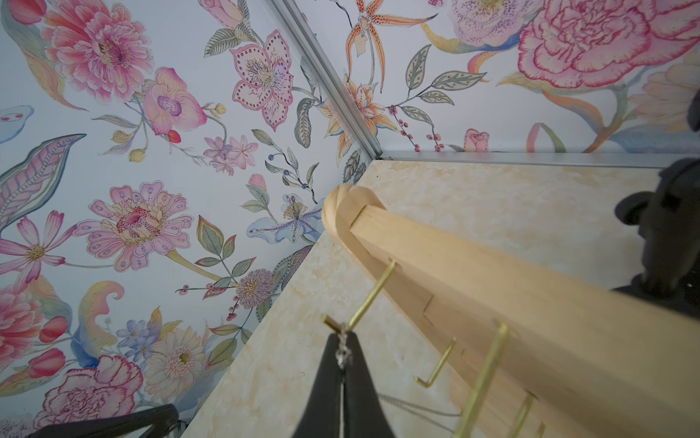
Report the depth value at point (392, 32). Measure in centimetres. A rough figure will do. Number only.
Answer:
41
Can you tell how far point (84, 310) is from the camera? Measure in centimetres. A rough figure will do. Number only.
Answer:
40
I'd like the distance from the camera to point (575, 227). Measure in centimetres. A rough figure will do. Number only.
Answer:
30
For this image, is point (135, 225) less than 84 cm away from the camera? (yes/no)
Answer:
yes
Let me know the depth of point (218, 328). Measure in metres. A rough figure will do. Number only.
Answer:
0.53
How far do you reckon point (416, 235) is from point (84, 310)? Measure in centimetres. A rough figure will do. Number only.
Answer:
56
